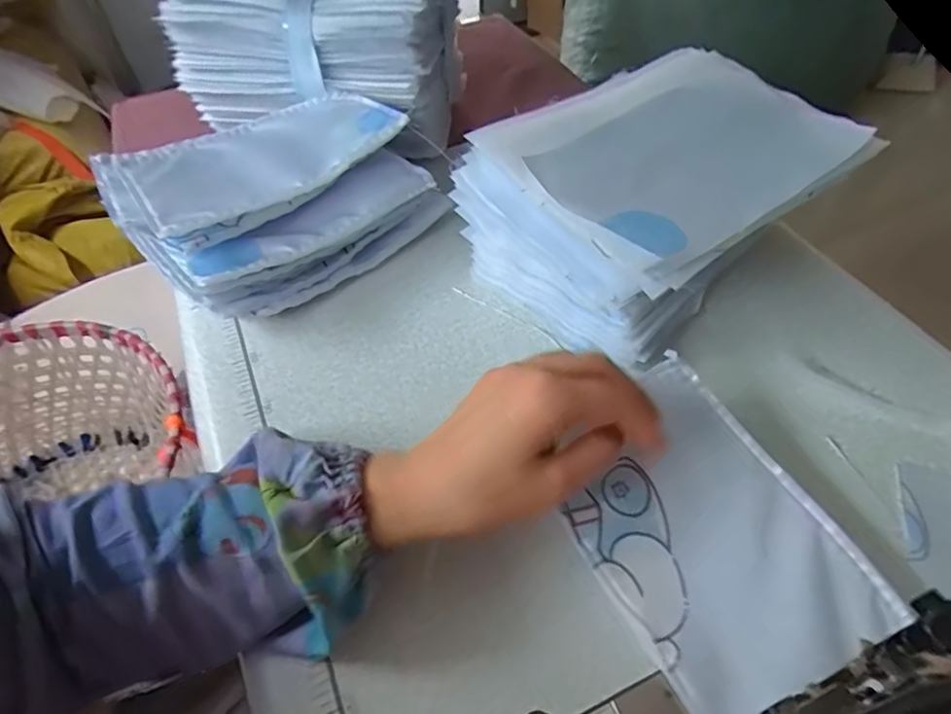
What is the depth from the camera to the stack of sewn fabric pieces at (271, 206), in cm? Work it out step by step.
Opposite edges: (136, 249), (430, 174)
Real size across the view ≈ 25.5 cm
Size in the image = √((430 − 136)² + (249 − 174)²) = 303 px
Focal length ≈ 580 px
Depth = focal length × real size ÷ size in the image = 580 × 25.5 ÷ 303 = 48.8 cm
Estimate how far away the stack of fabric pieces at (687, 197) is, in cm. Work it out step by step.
Opposite edges: (452, 197), (886, 143)
Real size across the view ≈ 32.8 cm
Size in the image = √((886 − 452)² + (197 − 143)²) = 437 px
Depth = focal length × real size ÷ size in the image = 580 × 32.8 ÷ 437 = 43.5 cm
